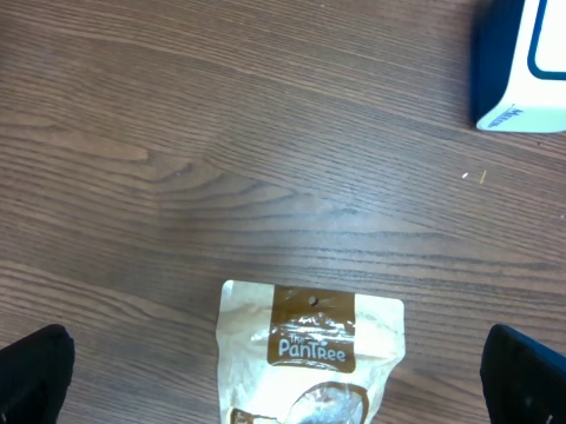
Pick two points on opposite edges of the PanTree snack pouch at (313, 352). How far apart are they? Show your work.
Actual size ≈ 15.6 cm
Endpoints: (219, 352), (405, 352)
Size in the image = 405 − 219 = 186 px
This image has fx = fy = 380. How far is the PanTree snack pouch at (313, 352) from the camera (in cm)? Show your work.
Distance from the camera = focal length × actual size / size in the image = 380 × 15.6 / 186 = 31.9 cm
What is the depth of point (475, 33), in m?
0.347
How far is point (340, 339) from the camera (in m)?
0.313
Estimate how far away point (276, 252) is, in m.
0.331
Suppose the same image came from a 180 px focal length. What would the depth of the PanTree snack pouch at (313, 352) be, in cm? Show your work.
Distance from the camera = focal length × actual size / size in the image = 180 × 15.6 / 186 = 15.1 cm
